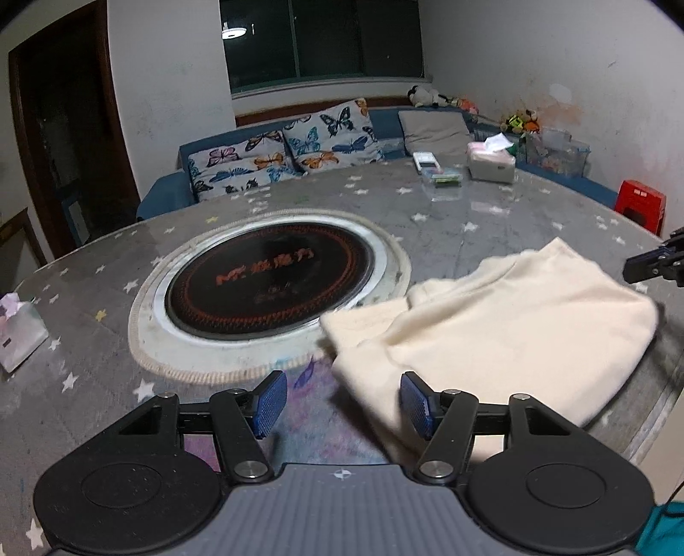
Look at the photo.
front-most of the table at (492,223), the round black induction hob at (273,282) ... the round black induction hob
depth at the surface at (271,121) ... 199 cm
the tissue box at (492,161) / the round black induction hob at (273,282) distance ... 46 cm
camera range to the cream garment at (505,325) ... 21 cm
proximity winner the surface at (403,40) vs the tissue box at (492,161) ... the tissue box at (492,161)
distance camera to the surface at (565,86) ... 143 cm
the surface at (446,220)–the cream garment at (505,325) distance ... 22 cm
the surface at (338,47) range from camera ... 230 cm
